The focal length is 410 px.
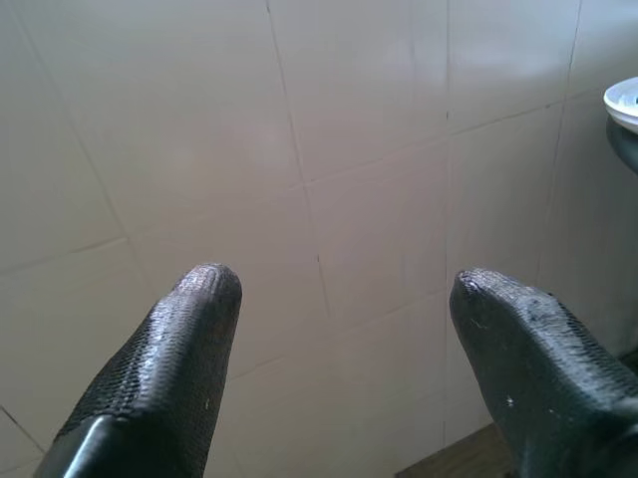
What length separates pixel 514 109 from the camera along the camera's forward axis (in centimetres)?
52.7

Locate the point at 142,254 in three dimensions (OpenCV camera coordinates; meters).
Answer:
(-0.188, 0.017, 0.423)

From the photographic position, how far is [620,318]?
0.93 metres

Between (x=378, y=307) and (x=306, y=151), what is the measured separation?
0.27 meters

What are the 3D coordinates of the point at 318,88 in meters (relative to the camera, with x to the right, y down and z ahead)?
(-0.003, -0.153, 0.412)

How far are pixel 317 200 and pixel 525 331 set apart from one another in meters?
0.41

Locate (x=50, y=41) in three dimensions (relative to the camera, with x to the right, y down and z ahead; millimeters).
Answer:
(-210, -153, 312)

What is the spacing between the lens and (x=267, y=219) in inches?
18.12

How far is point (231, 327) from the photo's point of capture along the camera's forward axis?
9.4 centimetres

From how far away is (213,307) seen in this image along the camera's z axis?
0.266 feet

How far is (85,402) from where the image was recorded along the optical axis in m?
0.06

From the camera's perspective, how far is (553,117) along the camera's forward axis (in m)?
0.56

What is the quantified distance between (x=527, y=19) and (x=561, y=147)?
20.7cm

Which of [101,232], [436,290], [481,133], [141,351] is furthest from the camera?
[436,290]

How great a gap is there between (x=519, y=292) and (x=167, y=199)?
1.260 ft

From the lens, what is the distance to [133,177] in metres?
0.38

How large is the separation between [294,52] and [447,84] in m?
0.19

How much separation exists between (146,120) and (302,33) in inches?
6.56

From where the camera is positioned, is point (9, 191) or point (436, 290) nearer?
point (9, 191)

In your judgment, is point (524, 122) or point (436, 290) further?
point (436, 290)

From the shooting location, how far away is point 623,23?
1.747ft

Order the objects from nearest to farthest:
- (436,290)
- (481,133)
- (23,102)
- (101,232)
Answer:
(23,102), (101,232), (481,133), (436,290)

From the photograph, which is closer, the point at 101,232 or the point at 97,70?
the point at 97,70
